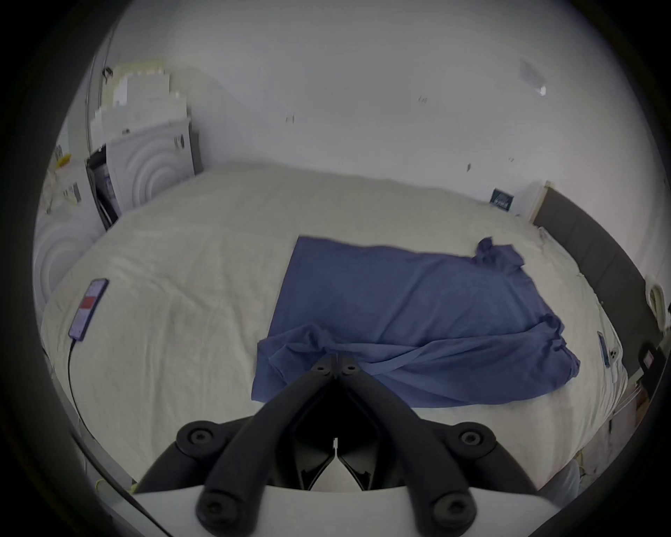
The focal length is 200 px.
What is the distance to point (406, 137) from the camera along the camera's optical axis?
2.658 ft

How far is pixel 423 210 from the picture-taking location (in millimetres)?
631

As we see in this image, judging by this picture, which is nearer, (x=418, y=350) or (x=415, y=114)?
(x=418, y=350)

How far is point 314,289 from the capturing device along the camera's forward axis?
312 millimetres

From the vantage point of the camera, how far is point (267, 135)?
0.877 metres

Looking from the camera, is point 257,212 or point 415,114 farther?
point 415,114

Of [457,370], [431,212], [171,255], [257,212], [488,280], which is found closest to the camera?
[457,370]

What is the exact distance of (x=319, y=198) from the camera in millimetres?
594

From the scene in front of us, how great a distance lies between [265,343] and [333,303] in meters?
0.116

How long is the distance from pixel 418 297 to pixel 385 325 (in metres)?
0.086

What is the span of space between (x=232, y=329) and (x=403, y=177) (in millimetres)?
1041

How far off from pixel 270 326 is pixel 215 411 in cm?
13.5

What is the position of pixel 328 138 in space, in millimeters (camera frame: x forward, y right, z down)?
(869, -39, -666)

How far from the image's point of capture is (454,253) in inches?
17.30

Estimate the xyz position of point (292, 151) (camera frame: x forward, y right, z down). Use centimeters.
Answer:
(93.2, -23.5, -63.3)

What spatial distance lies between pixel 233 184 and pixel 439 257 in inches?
28.68

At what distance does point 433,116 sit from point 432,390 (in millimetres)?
1103

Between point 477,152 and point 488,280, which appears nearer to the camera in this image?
point 488,280

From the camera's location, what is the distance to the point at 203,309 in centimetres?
25.6

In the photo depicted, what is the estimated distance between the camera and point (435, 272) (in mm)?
367

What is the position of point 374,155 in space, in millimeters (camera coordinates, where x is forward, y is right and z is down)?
(899, 196, -583)

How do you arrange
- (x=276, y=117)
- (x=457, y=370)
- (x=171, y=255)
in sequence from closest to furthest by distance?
(x=457, y=370) < (x=171, y=255) < (x=276, y=117)

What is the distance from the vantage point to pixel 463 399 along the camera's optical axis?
0.617 ft
